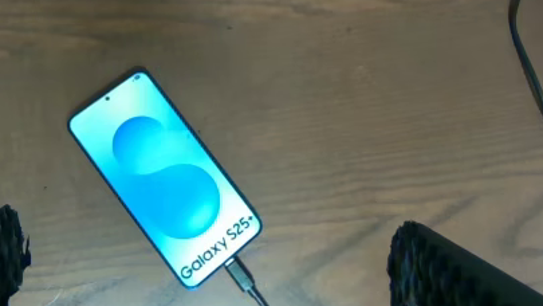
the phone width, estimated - 7.3 cm.
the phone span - 15.6 cm.
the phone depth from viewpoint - 32.2 cm.
